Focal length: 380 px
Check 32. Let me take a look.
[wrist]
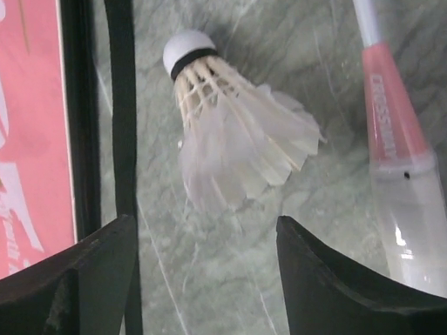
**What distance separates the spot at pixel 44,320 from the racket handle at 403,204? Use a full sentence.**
distance from the spot at pixel 44,320 to the racket handle at 403,204 is roughly 12.8 cm

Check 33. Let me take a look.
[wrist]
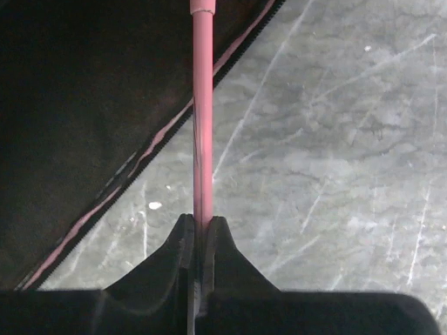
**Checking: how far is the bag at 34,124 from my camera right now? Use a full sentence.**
From the viewpoint of this photo, the bag at 34,124 is 22.3 cm away.

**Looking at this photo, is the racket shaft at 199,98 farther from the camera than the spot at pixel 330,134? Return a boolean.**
false

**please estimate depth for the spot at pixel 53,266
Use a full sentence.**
Measured from the camera, the spot at pixel 53,266 is 25.2 cm away.

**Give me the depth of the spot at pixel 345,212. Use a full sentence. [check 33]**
The z-distance from the camera to the spot at pixel 345,212 is 27.5 cm.

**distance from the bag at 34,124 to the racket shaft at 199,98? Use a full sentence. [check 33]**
The segment joining the bag at 34,124 and the racket shaft at 199,98 has a length of 13.8 cm.

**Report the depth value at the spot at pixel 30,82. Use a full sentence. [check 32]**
The image puts the spot at pixel 30,82 at a depth of 25.9 cm.

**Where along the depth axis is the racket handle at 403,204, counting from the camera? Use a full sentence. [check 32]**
The racket handle at 403,204 has a depth from the camera of 14.5 cm.

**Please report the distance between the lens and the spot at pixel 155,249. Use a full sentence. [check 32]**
The image puts the spot at pixel 155,249 at a depth of 26.6 cm.

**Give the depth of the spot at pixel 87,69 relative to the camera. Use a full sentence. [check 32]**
The distance from the camera to the spot at pixel 87,69 is 24.1 cm.

